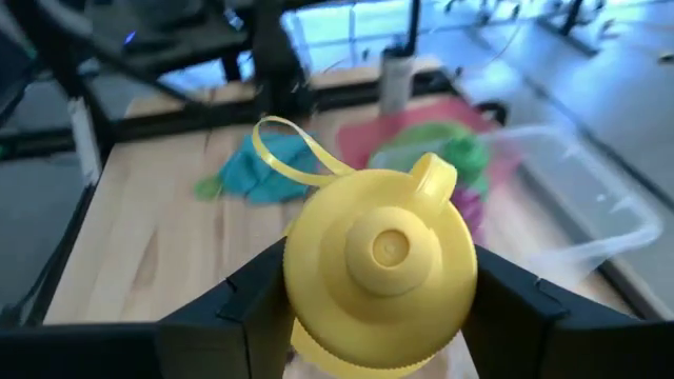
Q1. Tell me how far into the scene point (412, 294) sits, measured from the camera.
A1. Looks like 2.9 in.

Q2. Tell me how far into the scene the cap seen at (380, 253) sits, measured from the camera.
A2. Looks like 2.9 in.

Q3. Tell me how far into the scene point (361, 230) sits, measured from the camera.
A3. Looks like 2.9 in.

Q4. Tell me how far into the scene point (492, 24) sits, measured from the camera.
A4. Looks like 123.5 in.

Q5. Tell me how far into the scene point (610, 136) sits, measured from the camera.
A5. Looks like 77.3 in.

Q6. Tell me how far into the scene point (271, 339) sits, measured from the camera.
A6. Looks like 3.0 in.

